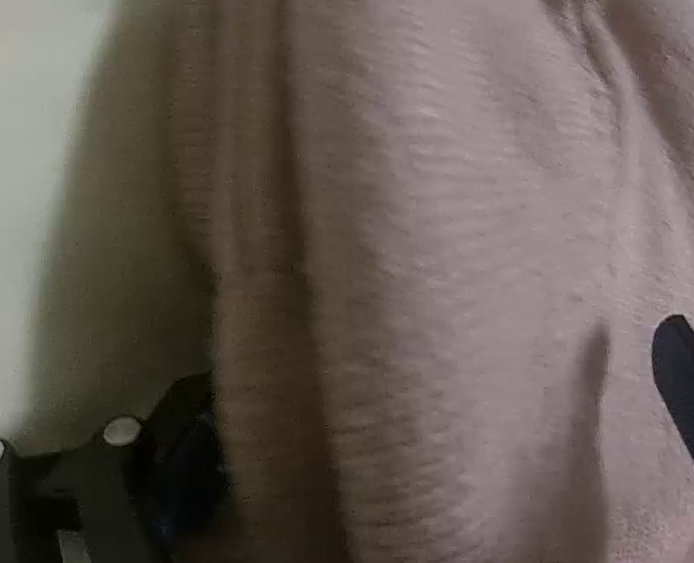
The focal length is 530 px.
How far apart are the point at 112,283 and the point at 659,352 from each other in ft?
0.366

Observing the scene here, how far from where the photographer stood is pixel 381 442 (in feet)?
0.227

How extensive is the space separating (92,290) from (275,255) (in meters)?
0.037

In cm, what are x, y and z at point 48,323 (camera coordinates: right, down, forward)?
(-5.3, 1.0, 8.4)

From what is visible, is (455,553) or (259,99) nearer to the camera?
(455,553)

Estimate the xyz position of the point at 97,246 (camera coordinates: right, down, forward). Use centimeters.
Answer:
(-4.7, -0.5, 9.2)

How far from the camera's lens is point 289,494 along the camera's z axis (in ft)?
0.262

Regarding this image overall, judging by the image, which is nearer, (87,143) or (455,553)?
(455,553)

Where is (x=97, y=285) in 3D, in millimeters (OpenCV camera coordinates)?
(-47, 3, 91)

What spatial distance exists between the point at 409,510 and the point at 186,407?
0.041m

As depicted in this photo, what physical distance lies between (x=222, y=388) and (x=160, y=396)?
0.021 metres

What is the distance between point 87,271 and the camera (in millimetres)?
90

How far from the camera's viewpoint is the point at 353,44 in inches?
3.07

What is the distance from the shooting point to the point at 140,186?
0.326ft

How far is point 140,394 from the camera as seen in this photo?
93mm

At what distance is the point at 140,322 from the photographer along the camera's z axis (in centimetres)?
9.5

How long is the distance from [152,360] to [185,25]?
70 millimetres

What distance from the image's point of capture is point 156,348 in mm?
97

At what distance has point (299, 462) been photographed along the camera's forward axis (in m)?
0.080
